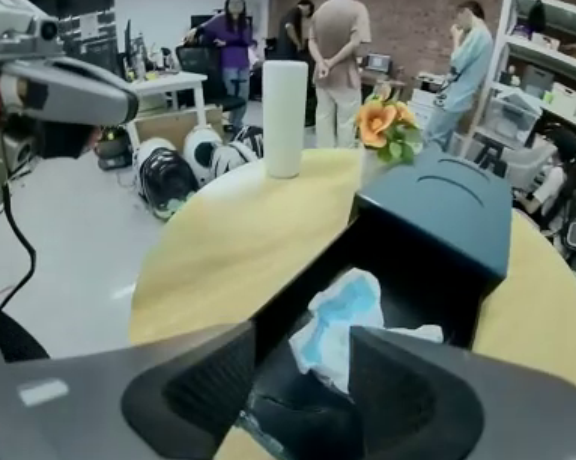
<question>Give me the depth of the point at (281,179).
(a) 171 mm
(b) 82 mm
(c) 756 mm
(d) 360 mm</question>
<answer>(d)</answer>
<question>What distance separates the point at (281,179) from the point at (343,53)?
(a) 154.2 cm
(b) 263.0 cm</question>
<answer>(a)</answer>
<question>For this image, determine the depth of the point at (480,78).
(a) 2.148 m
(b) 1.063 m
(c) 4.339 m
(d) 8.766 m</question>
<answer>(b)</answer>
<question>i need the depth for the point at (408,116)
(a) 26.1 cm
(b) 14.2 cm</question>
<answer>(a)</answer>
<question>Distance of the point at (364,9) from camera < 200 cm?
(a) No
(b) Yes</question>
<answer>(b)</answer>
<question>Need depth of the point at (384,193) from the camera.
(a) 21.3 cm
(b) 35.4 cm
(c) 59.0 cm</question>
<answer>(a)</answer>
